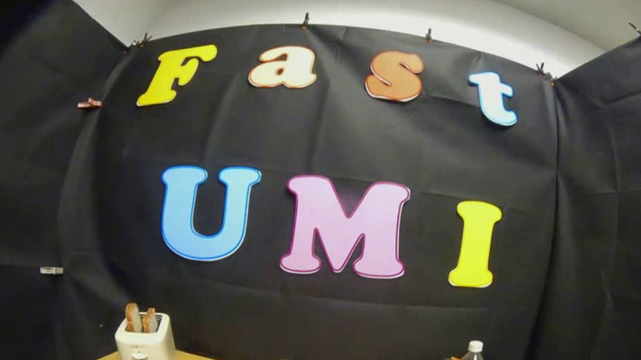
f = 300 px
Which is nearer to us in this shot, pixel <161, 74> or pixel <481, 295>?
pixel <481, 295>
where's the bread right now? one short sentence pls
The bread is sticking out of the slots of the white toaster.
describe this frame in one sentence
Colorful cutout letters reading "Fast UMI" are mounted on a black cloth backdrop, with a white toaster holding bread at the lower left and the top of a bottle at the lower right.
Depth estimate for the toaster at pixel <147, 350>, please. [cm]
45
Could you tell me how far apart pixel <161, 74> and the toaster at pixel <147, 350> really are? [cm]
109
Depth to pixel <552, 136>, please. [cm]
91
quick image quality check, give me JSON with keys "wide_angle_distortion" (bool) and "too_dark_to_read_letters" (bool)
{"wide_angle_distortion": true, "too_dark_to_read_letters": false}
